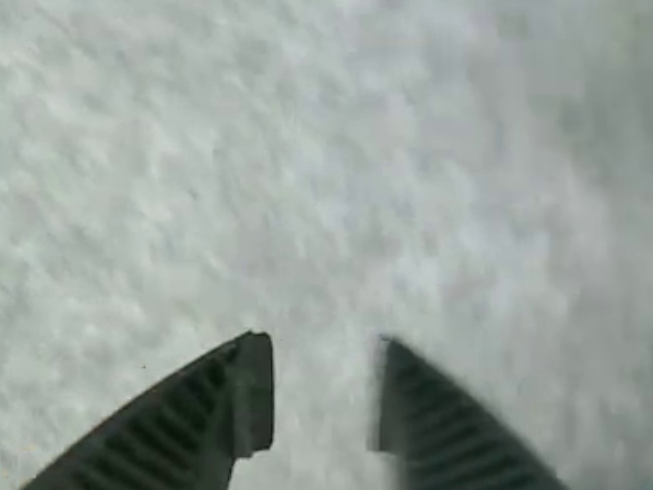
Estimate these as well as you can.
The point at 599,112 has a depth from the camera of 0.199 m.
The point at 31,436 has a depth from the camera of 0.244 m.
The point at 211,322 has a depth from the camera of 0.228 m.
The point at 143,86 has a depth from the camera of 0.198 m.
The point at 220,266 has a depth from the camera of 0.220 m.
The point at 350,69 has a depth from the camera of 0.196 m.
